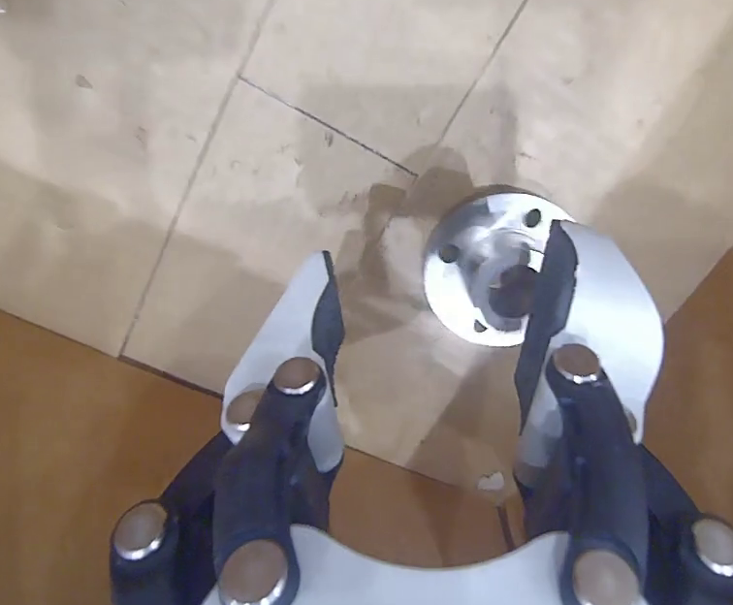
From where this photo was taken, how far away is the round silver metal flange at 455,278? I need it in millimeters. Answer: 157
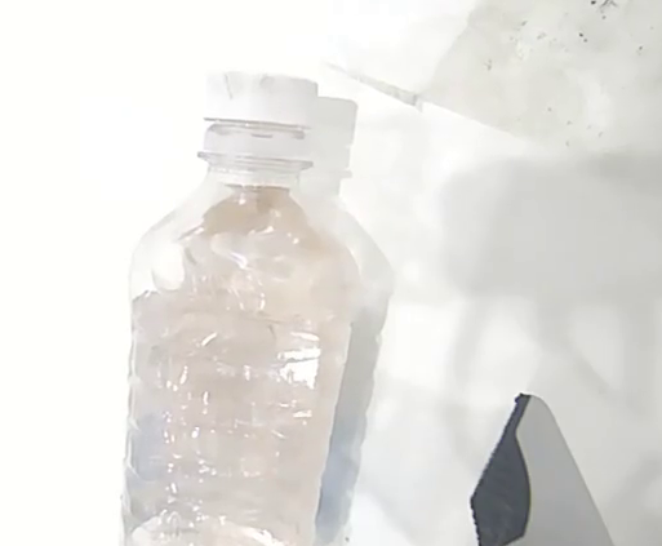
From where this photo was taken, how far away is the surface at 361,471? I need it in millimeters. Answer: 217
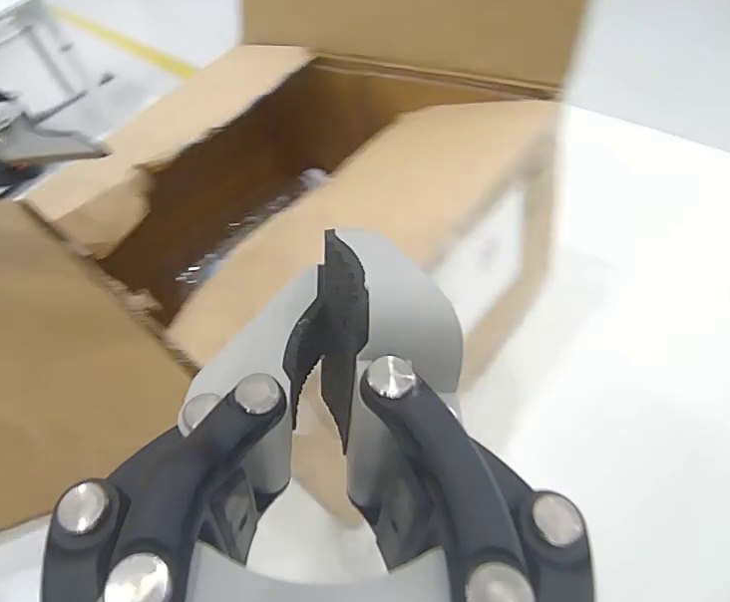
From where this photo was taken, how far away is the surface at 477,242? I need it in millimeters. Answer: 246
